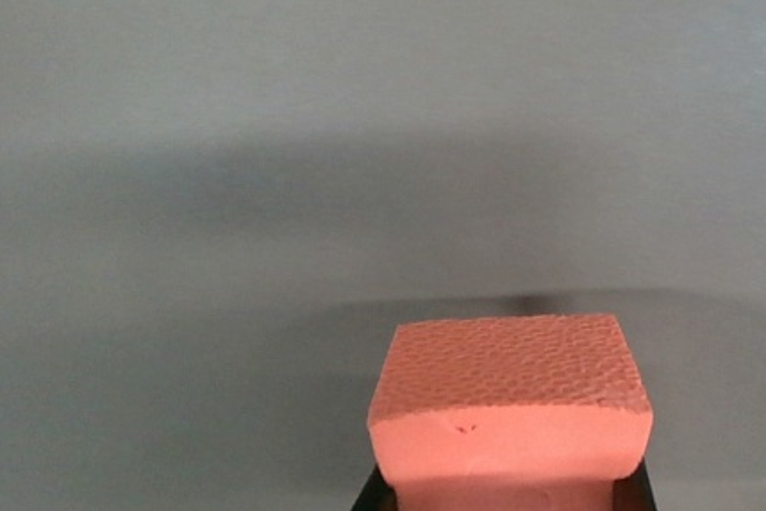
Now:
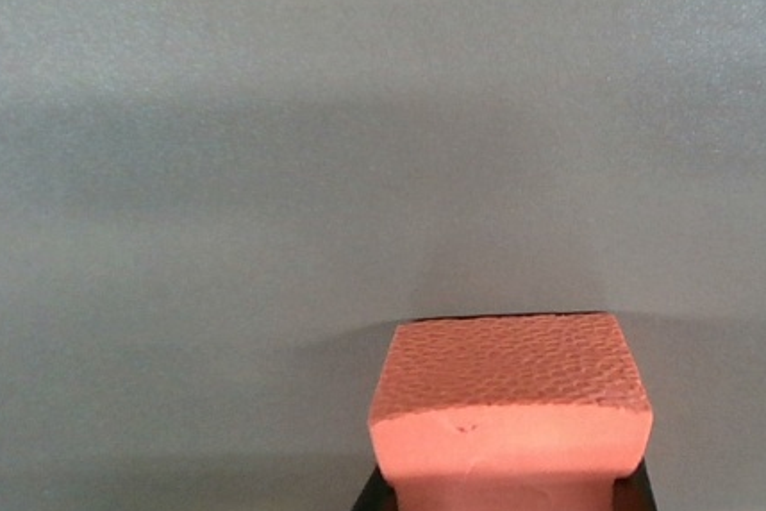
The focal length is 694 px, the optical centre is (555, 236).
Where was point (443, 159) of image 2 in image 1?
[396, 293]
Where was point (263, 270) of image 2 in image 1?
[263, 378]
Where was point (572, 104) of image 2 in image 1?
[494, 249]
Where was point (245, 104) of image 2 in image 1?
[247, 253]
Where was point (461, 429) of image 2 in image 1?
moved
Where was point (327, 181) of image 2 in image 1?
[309, 310]
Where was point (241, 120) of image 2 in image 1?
[245, 265]
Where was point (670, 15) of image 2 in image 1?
[569, 179]
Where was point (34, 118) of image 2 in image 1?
[100, 266]
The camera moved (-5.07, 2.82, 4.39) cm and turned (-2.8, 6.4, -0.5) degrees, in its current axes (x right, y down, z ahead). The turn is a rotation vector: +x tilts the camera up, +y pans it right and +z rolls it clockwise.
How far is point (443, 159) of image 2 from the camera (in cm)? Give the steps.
In image 1: (396, 293)
Lens distortion: small
With the camera's turn undone = (396, 293) rotated by (2.8, -6.4, 0.5) degrees = (312, 258)
Shift in x = 312 − 443 = -131 px
Pixels from centre = 312 − 555 = -243 px
Depth = (focal length × move right − pixels from centre × move ahead) ÷ shift = (694 × (-5.07) − (-243) × 4.39) ÷ (-131) = (-3518.58 − (-1066.77)) ÷ (-131) = -2451.81 ÷ (-131) = 18.7 cm
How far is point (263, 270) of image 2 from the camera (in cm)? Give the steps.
In image 1: (263, 378)
Lens distortion: small
With the camera's turn undone = (263, 378) rotated by (2.8, -6.4, 0.5) degrees = (169, 347)
Shift in x = 169 − 263 = -94 px
Pixels from centre = 169 − 555 = -386 px
Depth = (focal length × move right − pixels from centre × move ahead) ÷ shift = (694 × (-5.07) − (-386) × 4.39) ÷ (-94) = (-3518.58 − (-1694.54)) ÷ (-94) = -1824.04 ÷ (-94) = 19.4 cm
